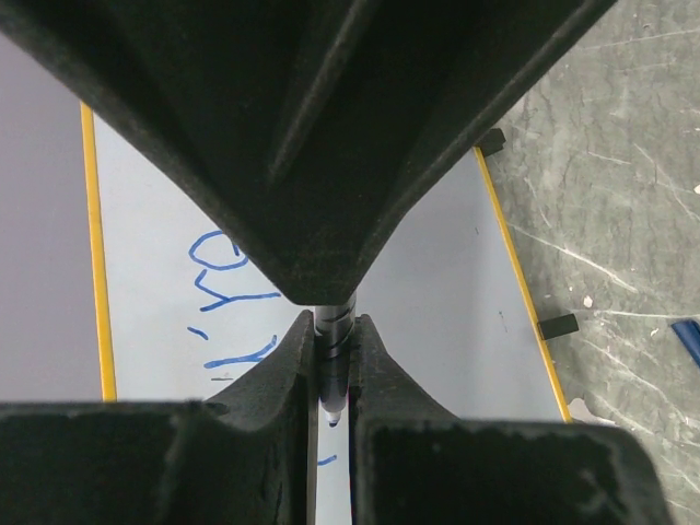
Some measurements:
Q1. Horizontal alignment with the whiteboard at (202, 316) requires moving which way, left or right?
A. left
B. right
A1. A.

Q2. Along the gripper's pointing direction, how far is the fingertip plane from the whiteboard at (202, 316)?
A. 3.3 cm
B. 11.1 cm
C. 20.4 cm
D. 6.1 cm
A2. D.

